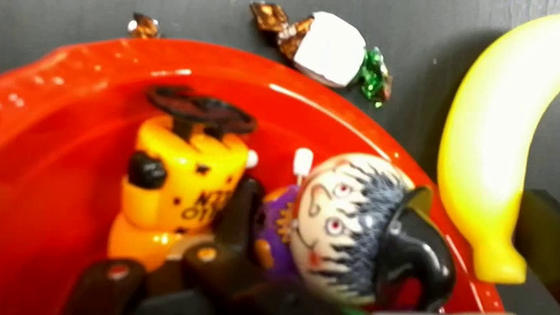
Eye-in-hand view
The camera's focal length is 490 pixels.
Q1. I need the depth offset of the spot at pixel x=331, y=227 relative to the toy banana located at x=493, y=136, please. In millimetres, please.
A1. Around -34 millimeters, I think.

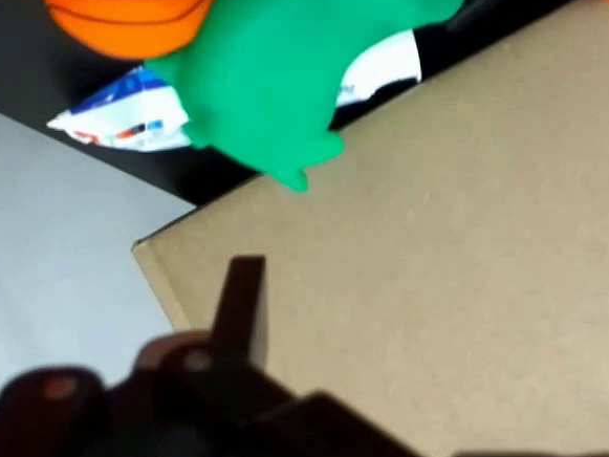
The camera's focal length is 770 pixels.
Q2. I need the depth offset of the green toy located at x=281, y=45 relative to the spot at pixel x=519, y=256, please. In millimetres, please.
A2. Around -70 millimeters, I think.

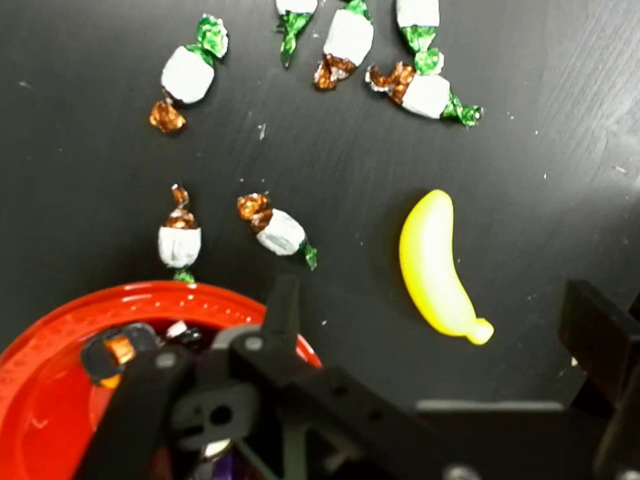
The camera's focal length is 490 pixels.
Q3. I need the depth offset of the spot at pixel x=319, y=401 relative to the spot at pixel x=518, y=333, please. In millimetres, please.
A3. Around -224 millimeters, I think.

